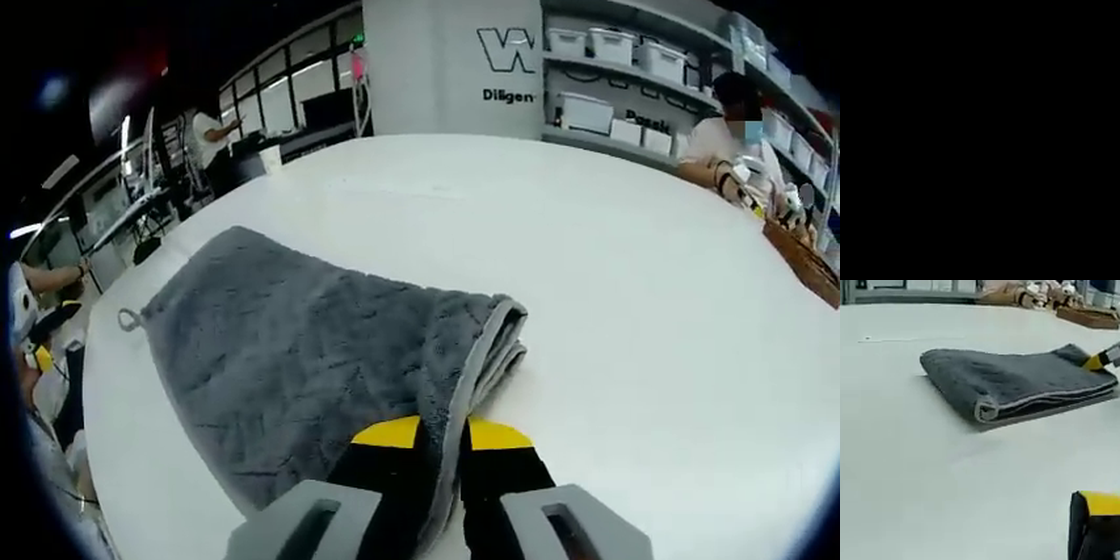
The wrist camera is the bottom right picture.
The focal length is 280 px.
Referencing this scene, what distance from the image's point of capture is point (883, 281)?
215.6cm

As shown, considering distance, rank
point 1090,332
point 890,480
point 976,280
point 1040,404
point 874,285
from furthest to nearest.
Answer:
point 976,280 → point 874,285 → point 1090,332 → point 1040,404 → point 890,480

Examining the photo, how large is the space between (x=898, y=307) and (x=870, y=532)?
3.396ft

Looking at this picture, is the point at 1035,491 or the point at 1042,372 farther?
the point at 1042,372

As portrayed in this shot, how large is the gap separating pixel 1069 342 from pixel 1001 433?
2.106 feet

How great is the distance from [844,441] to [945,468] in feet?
0.357

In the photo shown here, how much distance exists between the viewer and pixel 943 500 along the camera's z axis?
0.226 m

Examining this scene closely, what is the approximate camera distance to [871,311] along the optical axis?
2.984 feet

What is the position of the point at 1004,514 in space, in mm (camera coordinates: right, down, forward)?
(23, 79, 223)

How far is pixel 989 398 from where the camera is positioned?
0.339 m

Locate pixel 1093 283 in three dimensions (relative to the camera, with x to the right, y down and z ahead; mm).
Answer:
(2009, -2093, 3912)

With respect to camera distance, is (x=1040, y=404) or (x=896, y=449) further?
(x=1040, y=404)

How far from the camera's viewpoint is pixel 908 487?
9.07 inches

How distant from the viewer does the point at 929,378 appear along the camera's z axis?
1.436 feet

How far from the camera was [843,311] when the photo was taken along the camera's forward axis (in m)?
0.877

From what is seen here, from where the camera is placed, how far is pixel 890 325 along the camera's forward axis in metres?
0.743

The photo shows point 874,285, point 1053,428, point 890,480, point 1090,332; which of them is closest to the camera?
point 890,480

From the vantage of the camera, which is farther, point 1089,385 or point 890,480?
point 1089,385

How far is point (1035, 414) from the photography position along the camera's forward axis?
387mm

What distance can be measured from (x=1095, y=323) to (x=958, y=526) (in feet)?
4.355

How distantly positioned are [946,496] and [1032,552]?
8.8 cm

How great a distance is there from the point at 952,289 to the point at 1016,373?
255.2cm

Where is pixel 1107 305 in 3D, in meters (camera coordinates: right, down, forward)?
(2.150, -1.669, 3.830)
